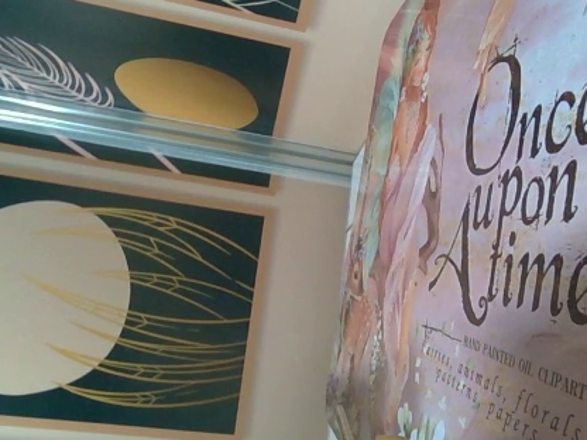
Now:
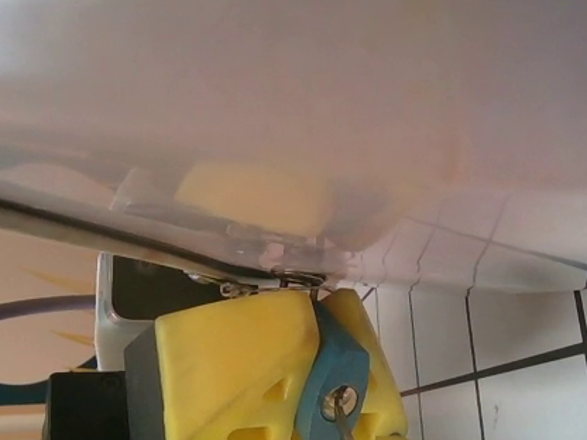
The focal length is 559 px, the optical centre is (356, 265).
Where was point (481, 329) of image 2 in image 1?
out of view
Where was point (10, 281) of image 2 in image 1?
[12, 287]
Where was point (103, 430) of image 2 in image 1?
out of view
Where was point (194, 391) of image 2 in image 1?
out of view
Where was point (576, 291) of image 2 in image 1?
out of view
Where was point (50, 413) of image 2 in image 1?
out of view
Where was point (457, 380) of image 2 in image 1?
out of view
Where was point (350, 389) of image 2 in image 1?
out of view
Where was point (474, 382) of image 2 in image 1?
out of view
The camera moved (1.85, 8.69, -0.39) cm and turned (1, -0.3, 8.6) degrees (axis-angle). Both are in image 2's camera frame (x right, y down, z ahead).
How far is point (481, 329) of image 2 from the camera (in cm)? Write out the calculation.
In image 1: out of view, so can't triangulate
Estimated depth: about 28.1 cm
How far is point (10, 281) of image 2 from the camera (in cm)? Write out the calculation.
In image 1: (12, 287)
Lens distortion: small
Corrected for the turn = (12, 287) rotated by (-1, 0.3, -8.6) degrees = (23, 348)
Parallax in y = 348 - 281 = 67 px
Pixels from centre = 348 - 265 = 83 px
Depth = (focal length * move down - pixels from centre * move ahead) / parallax = (559 * 8.69 - 83 * (-0.39)) / 67 = (4857.71 - (-32.37)) / 67 = 4890.08 / 67 = 73.0 cm
